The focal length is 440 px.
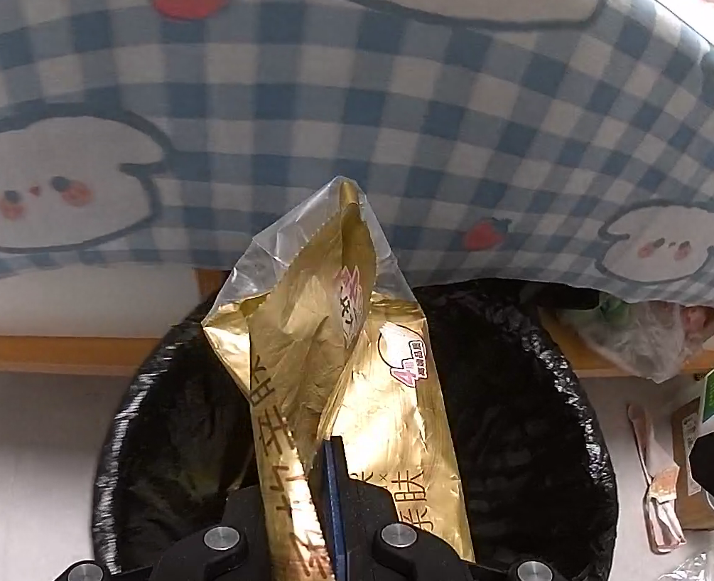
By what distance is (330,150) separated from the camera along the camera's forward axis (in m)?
0.156

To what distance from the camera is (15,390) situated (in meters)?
0.397

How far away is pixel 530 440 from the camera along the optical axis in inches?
10.29

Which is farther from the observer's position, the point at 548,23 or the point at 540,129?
the point at 540,129

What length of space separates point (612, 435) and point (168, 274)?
23.91 inches

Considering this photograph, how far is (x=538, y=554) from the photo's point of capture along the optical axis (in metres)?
0.222

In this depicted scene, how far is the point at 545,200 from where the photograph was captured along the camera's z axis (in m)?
0.186

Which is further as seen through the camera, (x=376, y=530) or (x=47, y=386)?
(x=47, y=386)

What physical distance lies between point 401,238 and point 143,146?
0.114m

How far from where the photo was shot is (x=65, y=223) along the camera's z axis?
16.3 cm

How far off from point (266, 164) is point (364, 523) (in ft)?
0.417

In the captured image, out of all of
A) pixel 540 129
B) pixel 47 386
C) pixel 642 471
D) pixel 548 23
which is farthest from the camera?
pixel 642 471

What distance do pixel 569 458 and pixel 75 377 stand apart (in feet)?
1.643

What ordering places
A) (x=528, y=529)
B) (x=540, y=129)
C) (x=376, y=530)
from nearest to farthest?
(x=376, y=530), (x=540, y=129), (x=528, y=529)

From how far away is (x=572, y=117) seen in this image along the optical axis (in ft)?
0.483

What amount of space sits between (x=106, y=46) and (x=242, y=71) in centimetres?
4.5

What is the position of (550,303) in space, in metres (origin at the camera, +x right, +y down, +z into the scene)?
(0.178, 0.007, 0.375)

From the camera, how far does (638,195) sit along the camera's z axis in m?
0.185

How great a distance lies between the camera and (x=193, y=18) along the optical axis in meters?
0.106

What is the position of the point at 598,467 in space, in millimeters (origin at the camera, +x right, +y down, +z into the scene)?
(146, 97, 215)

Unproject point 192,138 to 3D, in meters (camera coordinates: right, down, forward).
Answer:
(-0.057, -0.056, 0.143)

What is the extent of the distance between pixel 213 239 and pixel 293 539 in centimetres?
14.8

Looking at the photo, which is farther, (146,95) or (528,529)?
(528,529)
